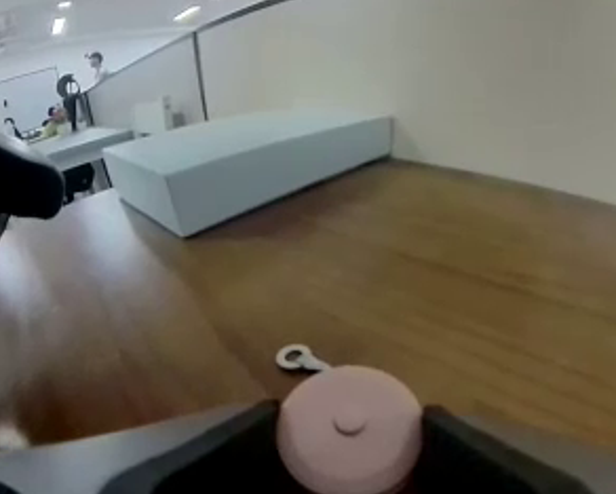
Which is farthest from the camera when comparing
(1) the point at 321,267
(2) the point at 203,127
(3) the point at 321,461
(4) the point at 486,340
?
(2) the point at 203,127

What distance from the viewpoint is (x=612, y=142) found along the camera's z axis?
0.23 m

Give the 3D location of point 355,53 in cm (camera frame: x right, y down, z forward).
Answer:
(6.3, -28.6, 42.2)

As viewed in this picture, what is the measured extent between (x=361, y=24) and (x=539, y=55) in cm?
24.8

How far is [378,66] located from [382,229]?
11.30 inches

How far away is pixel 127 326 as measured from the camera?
0.18 meters

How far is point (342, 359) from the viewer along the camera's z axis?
0.469 feet

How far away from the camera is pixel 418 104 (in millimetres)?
386

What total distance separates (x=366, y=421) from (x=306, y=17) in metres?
0.56

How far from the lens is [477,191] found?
12.27 inches

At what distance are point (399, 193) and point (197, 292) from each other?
0.732 ft

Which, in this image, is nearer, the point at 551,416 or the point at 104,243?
the point at 551,416

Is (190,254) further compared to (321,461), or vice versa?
(190,254)

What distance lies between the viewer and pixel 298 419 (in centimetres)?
10.0

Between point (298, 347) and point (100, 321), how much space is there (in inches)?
5.16

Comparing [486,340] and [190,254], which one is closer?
[486,340]

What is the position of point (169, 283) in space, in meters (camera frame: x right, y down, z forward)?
(-0.096, 0.025, 0.216)

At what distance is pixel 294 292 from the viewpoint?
0.19 metres

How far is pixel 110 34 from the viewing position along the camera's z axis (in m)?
3.30

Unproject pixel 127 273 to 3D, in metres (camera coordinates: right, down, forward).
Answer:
(-0.139, 0.020, 0.233)

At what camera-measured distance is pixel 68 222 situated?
35.1cm

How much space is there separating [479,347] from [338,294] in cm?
8.4

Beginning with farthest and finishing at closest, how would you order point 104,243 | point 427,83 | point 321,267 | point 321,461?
point 427,83 → point 104,243 → point 321,267 → point 321,461
